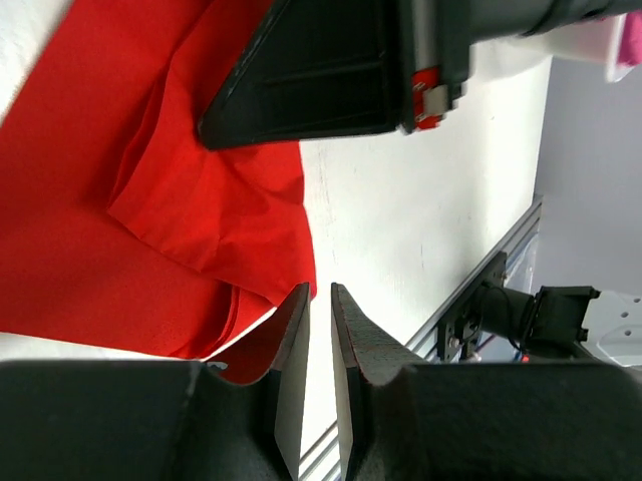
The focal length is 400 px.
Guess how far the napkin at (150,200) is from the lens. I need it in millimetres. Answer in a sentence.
Relative to the camera, the napkin at (150,200) sits at a depth of 157 mm.
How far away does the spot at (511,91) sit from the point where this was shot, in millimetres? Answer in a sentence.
Along the camera's viewing axis, the spot at (511,91) is 454 mm out.
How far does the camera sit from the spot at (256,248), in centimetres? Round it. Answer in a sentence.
The spot at (256,248) has a depth from the camera of 20 cm.
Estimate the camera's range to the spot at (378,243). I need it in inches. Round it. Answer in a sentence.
The spot at (378,243) sits 12 in from the camera.
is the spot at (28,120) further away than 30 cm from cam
no
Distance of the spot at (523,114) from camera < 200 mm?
no
